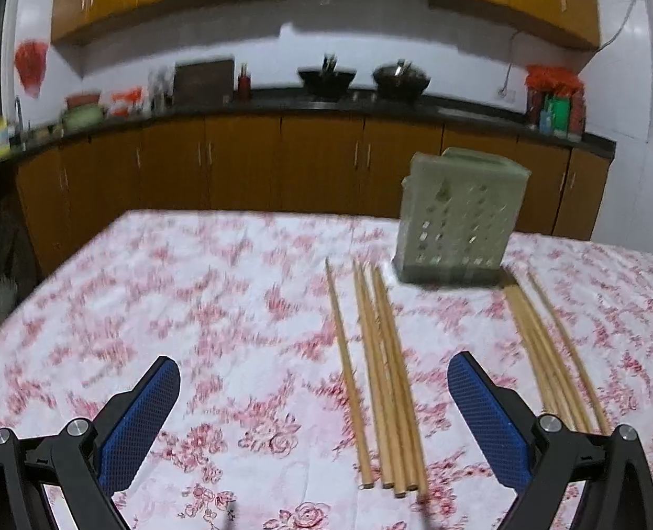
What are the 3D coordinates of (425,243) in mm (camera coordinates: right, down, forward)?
(107, -23, 338)

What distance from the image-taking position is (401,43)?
1.627 m

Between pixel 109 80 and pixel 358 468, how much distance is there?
2.693 metres

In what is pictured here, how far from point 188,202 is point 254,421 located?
1616 mm

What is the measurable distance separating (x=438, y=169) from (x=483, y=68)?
6.683 feet

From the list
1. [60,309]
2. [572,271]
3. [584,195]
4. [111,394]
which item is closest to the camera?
[111,394]

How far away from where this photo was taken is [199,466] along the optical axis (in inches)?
6.46

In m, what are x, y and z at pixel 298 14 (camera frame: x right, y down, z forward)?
(-0.155, -1.553, 1.554)

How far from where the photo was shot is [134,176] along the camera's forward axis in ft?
4.983

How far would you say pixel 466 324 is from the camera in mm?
300

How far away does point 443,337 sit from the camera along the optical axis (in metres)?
0.283

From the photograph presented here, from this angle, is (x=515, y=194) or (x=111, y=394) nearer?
(x=111, y=394)

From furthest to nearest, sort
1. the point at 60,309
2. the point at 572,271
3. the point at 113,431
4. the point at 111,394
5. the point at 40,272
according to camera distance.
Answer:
the point at 40,272 > the point at 572,271 > the point at 60,309 > the point at 111,394 > the point at 113,431

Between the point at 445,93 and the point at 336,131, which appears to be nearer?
the point at 336,131

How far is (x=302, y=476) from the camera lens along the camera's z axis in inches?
6.56

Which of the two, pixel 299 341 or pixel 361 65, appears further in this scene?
pixel 361 65

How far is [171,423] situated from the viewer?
0.188 metres

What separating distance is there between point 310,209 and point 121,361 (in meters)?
1.424

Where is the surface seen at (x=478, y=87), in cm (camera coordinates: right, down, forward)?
(100.6, -115.7, 171.9)

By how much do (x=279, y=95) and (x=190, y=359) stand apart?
1.940 m

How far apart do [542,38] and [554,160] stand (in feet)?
3.392

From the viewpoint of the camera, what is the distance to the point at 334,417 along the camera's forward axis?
8.24 inches

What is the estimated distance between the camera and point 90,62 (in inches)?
63.64
